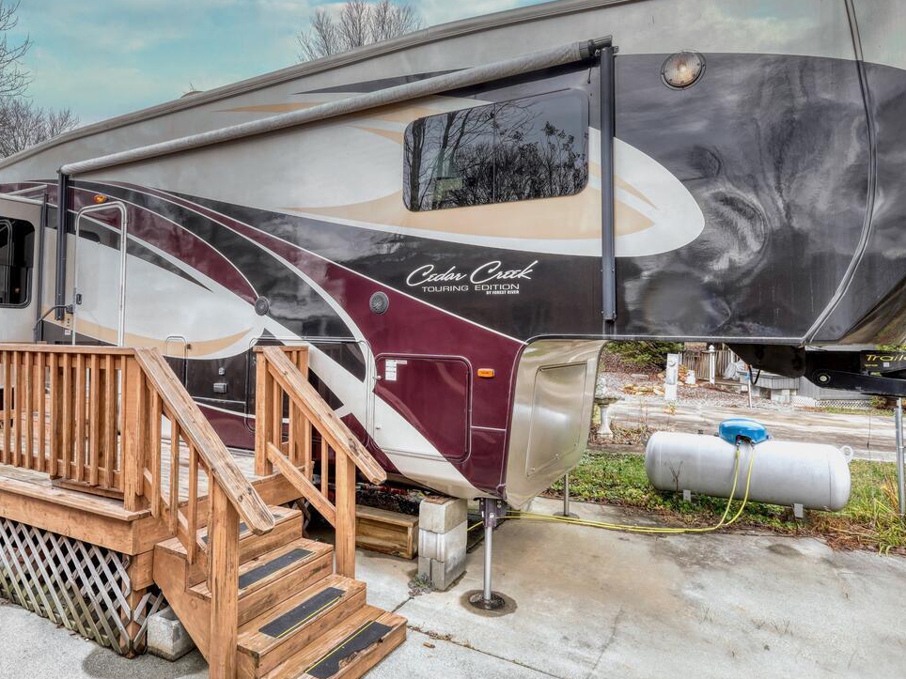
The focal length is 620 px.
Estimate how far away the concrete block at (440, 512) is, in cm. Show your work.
Edge pixels: (418, 514), (467, 514)
Physical size ~ 31.1 cm
Size in pixels = 467 - 418 = 49 px
Distance from the camera = focal length * physical size / size in pixels = 620 * 31.1 / 49 = 393.5 cm
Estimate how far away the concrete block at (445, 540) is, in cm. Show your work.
Edge pixels: (417, 541), (467, 541)
Physical size ~ 31.2 cm
Size in pixels = 467 - 417 = 50 px
Distance from the camera = focal length * physical size / size in pixels = 620 * 31.2 / 50 = 386.9 cm
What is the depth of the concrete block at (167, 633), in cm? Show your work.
Edge pixels: (149, 614), (178, 659)
Physical size ~ 27.0 cm
Size in pixels = sqrt((178 - 149)**2 + (659 - 614)**2) = 54 px
Distance from the camera = focal length * physical size / size in pixels = 620 * 27.0 / 54 = 310.0 cm
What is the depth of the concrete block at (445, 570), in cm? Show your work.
Edge pixels: (417, 570), (466, 570)
Physical size ~ 30.8 cm
Size in pixels = 466 - 417 = 49 px
Distance from the camera = focal length * physical size / size in pixels = 620 * 30.8 / 49 = 389.7 cm
